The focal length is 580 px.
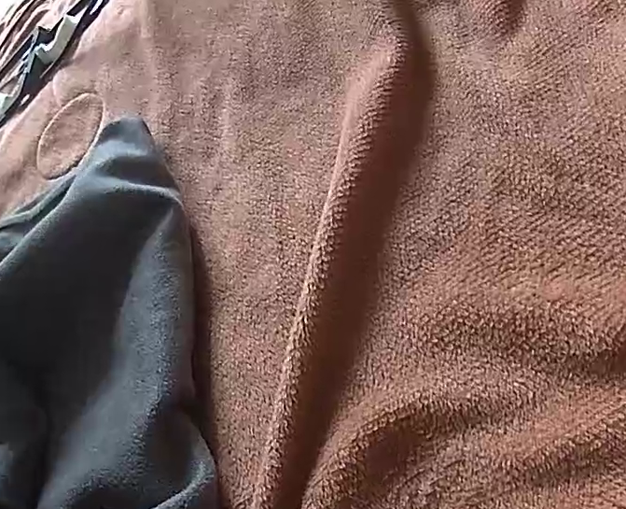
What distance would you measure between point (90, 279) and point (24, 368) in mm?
47

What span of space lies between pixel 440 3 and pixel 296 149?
8.9 centimetres

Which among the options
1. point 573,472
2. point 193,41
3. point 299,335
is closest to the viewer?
point 573,472

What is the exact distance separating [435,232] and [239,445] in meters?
0.092

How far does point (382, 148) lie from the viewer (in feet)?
0.668

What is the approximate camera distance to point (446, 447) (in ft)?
0.488

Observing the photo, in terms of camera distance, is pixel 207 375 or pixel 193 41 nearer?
pixel 207 375

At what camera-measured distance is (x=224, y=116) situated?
26.8 cm

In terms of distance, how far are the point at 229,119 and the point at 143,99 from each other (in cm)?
7.9

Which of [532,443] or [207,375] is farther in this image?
[207,375]

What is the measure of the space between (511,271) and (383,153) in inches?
2.50

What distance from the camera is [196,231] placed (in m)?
0.243

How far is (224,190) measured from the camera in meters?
0.245

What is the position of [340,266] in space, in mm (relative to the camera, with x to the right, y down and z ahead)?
(9, 4, 187)

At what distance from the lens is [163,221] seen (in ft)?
0.756

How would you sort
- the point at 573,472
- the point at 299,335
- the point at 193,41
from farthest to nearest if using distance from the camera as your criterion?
the point at 193,41 → the point at 299,335 → the point at 573,472

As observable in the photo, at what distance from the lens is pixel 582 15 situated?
0.189 m

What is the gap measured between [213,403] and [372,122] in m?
0.114

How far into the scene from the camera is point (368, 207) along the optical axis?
19.5 cm

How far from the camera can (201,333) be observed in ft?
0.706

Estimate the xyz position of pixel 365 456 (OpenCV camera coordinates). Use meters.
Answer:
(0.015, 0.055, 0.157)

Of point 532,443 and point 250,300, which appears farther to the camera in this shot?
point 250,300

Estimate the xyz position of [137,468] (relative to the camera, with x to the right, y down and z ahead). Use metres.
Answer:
(-0.055, 0.066, 0.171)
